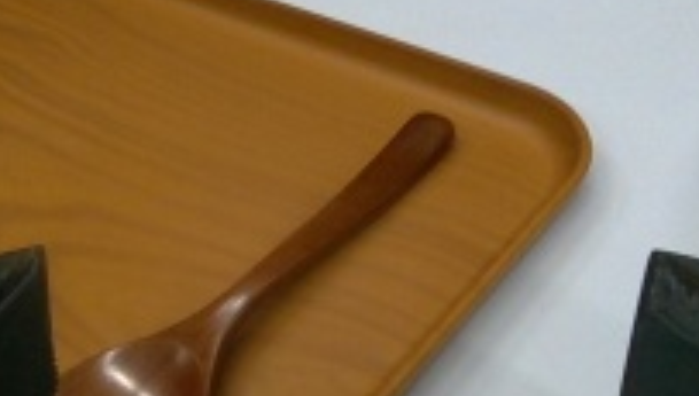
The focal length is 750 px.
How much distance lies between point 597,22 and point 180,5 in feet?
0.571

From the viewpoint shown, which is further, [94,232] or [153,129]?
[153,129]

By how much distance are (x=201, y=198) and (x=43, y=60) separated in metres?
0.123

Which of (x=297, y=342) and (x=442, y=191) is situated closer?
(x=297, y=342)

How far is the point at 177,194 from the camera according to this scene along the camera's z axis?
0.790 ft

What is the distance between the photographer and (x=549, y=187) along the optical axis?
233 millimetres

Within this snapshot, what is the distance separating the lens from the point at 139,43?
0.314 m

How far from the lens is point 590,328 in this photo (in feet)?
0.648

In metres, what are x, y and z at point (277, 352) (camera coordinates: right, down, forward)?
(-0.019, 0.041, 0.193)

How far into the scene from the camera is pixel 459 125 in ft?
0.854

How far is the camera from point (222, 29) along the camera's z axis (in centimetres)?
31.9

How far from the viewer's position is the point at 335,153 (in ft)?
0.828

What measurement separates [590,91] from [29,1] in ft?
0.835

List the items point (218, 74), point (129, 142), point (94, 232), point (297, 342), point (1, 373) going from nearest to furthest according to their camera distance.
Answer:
1. point (1, 373)
2. point (297, 342)
3. point (94, 232)
4. point (129, 142)
5. point (218, 74)

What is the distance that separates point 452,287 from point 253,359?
0.058 meters

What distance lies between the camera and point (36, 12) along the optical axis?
0.342m

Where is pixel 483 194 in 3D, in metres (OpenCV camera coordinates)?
(0.040, -0.001, 0.234)

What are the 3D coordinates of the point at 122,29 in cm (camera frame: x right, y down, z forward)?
(-10.0, -7.4, 32.5)

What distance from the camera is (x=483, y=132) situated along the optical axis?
25.6 cm

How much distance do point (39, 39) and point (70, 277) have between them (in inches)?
5.98

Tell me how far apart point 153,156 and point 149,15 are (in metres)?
0.103

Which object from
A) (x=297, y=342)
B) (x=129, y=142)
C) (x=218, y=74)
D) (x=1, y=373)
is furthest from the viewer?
(x=218, y=74)
